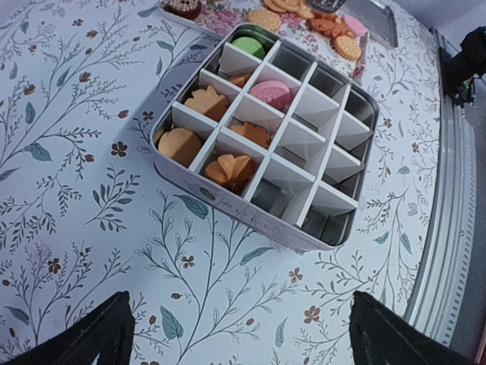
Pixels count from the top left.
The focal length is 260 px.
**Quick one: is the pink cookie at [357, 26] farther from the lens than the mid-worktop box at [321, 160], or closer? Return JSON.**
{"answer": "farther"}

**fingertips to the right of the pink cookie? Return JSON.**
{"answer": false}

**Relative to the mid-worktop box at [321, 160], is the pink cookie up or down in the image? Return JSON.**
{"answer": "up"}

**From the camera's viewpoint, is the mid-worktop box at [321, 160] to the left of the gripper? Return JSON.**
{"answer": false}

